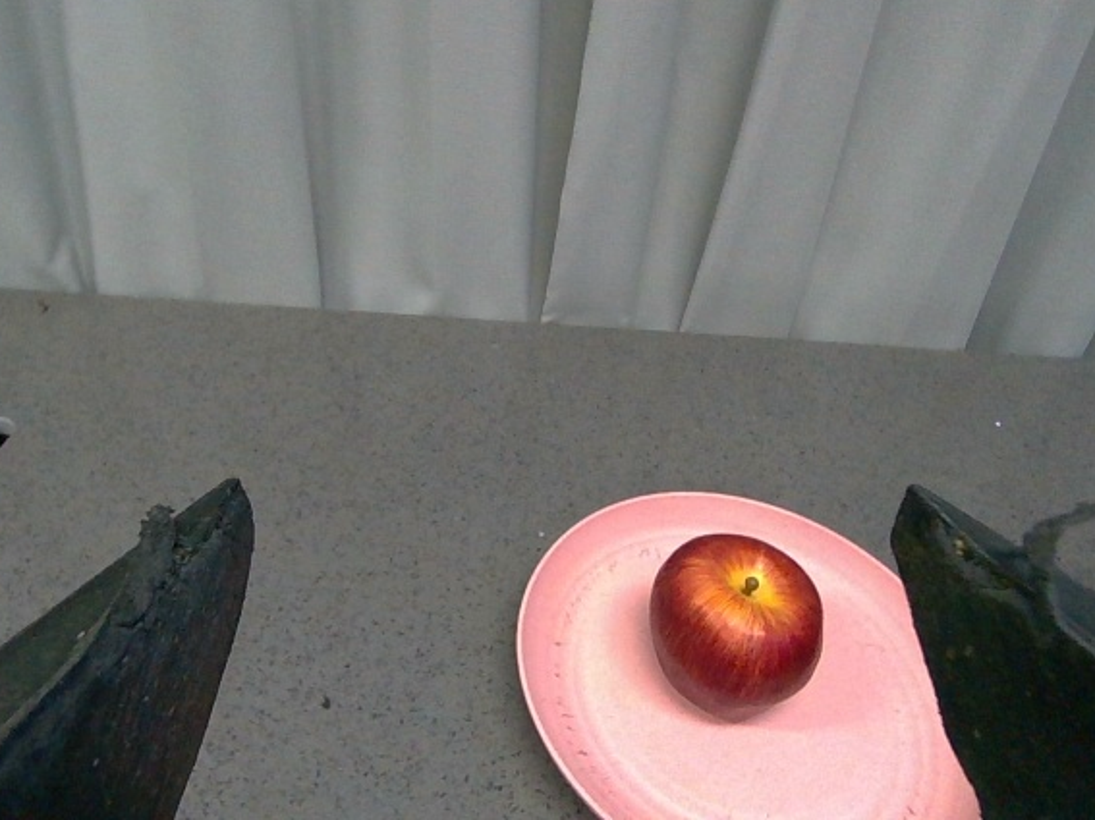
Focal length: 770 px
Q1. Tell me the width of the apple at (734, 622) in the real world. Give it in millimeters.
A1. ~78 mm

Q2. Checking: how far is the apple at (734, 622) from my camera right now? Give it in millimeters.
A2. ~342 mm

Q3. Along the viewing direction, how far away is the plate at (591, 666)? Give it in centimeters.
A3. ~39.3 cm

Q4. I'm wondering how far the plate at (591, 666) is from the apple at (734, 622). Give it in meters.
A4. ~0.086 m

